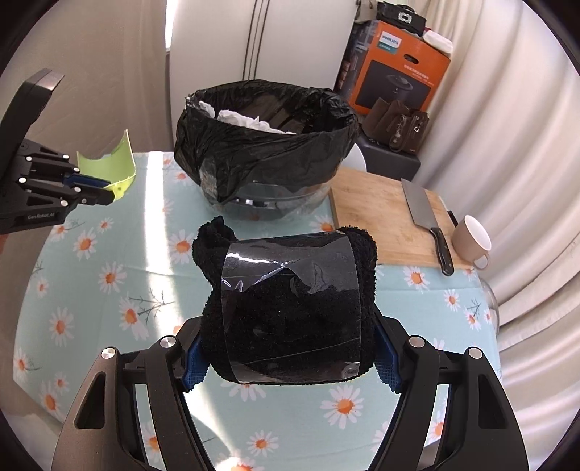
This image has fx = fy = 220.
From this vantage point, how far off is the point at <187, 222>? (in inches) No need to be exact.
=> 14 inches
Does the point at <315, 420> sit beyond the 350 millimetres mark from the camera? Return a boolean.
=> false
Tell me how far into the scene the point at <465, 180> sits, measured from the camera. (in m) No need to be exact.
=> 0.70 metres
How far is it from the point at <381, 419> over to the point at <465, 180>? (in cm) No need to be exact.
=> 93 centimetres
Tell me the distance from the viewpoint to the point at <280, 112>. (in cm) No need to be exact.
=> 38 centimetres
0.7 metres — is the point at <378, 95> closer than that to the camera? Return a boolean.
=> false
